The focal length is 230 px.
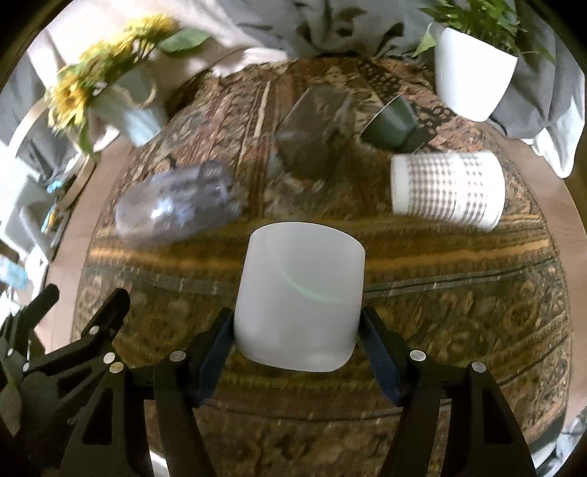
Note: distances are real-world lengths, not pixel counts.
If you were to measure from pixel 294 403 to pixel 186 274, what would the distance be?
152 millimetres

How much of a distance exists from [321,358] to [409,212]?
0.139m

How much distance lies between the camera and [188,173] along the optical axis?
172mm

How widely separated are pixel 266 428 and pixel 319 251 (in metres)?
0.144

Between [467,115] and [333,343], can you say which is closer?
[333,343]

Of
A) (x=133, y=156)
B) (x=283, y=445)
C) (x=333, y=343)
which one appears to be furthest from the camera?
(x=133, y=156)

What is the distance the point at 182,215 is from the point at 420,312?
0.216 meters

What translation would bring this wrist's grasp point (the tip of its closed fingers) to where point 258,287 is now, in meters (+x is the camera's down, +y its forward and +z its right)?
(-0.020, -0.028, -0.018)

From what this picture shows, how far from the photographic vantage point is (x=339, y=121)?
0.607 ft

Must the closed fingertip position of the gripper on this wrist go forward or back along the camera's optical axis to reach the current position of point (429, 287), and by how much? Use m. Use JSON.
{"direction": "forward", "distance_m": 0.031}

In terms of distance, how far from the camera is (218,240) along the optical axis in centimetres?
21.2

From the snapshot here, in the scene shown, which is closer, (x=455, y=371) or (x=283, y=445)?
(x=455, y=371)

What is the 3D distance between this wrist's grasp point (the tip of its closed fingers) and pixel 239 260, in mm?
91

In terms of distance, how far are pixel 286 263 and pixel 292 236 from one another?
0.013m

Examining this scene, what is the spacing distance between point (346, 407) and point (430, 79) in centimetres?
51.5

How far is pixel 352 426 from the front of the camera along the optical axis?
12.6 centimetres

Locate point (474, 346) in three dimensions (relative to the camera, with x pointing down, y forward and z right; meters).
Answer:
(0.078, 0.130, 0.146)

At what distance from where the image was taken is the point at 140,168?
0.311 m

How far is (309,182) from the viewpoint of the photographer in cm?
22.3

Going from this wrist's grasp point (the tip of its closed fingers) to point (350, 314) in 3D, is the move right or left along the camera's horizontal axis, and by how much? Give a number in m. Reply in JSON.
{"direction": "right", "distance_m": 0.024}

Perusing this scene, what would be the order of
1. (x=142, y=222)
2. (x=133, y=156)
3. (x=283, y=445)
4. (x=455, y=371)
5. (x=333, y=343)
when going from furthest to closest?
(x=133, y=156)
(x=142, y=222)
(x=283, y=445)
(x=333, y=343)
(x=455, y=371)

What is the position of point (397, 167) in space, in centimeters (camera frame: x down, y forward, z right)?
(-6.5, 15.5, 7.9)

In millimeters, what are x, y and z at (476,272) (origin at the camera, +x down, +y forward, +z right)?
(19, 155, 161)

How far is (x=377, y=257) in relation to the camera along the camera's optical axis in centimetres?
17.8

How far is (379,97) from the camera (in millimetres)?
284

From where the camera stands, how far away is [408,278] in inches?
6.55
